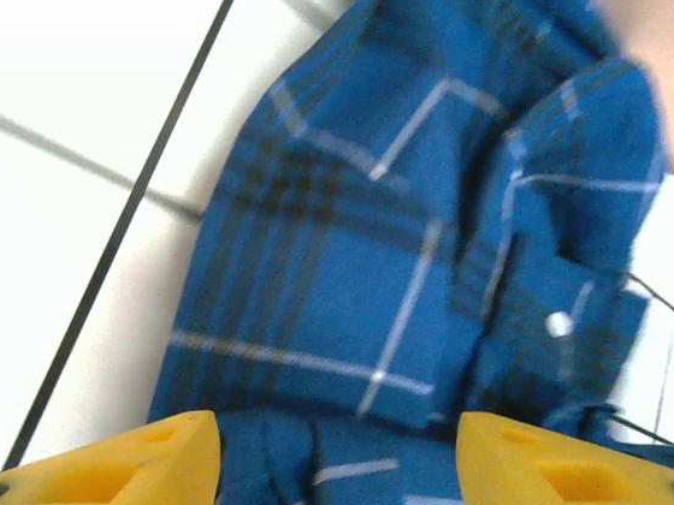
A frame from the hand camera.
Figure out whether the spot at pixel <348, 54> or the spot at pixel <169, 381> is nearer the camera.
Answer: The spot at pixel <169, 381>
Figure out whether the spot at pixel <456, 46> or the spot at pixel <331, 378> is nearer the camera.
Answer: The spot at pixel <331, 378>
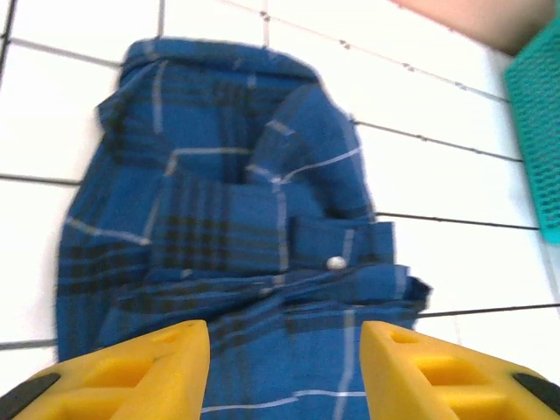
Figure out whether the spot at pixel <548, 186> or the spot at pixel <283, 250> is nearer the camera.
Answer: The spot at pixel <283, 250>
Figure out whether the spot at pixel <241, 105> or the spot at pixel <311, 35> is nearer the camera.
Answer: The spot at pixel <241, 105>
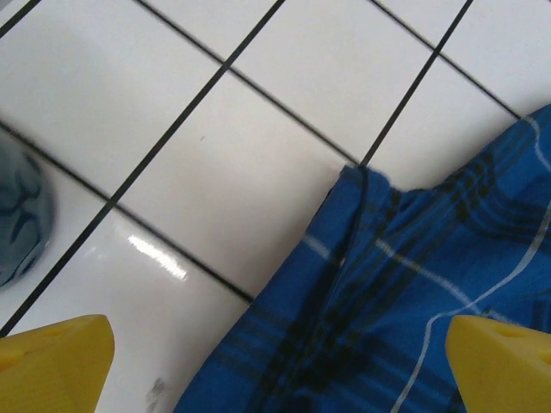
Figure out whether the spot at pixel <445, 71> or the spot at pixel <352, 221> is nearer the camera.
Answer: The spot at pixel <352, 221>
Figure out whether the spot at pixel <539, 151> or the spot at pixel <527, 270> is nearer the camera.
Answer: The spot at pixel <527, 270>
